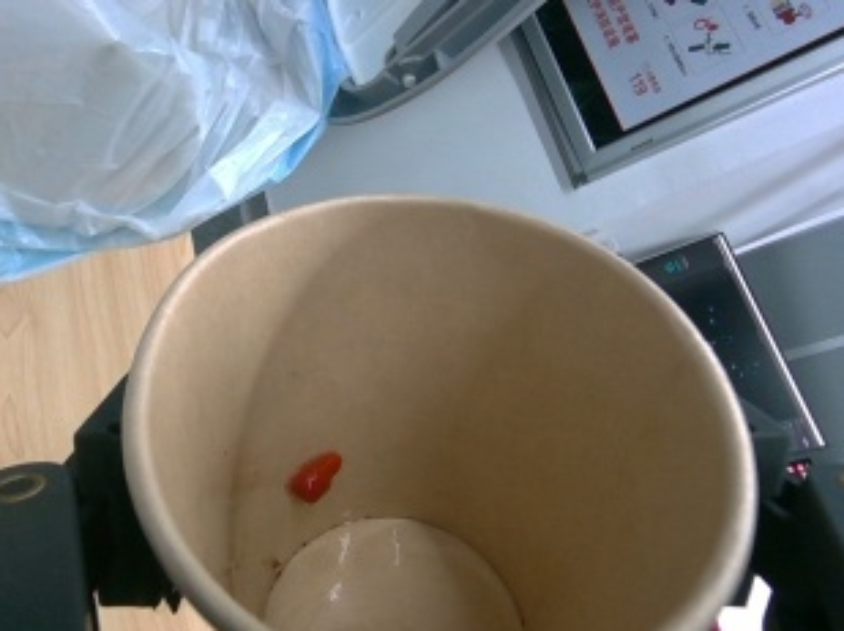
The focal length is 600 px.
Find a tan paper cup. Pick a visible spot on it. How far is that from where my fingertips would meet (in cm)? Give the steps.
Where the fingertips would meet: at (397, 362), depth ≈ 11.2 cm
Tan paper cup: at (413, 334), depth ≈ 11.3 cm
Ahead = object depth − fingertip depth = 11.3 − 11.2 = 0.1 cm
Right of the fingertips ≈ 0.3 cm
Down from the fingertips ≈ -0.5 cm
Distance = √(ahead² + right² + down²) = √(0.1² + 0.3² + (-0.5)²) = 0.6 cm
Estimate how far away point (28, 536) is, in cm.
5.9
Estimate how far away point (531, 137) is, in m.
1.45
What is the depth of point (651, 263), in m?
1.67
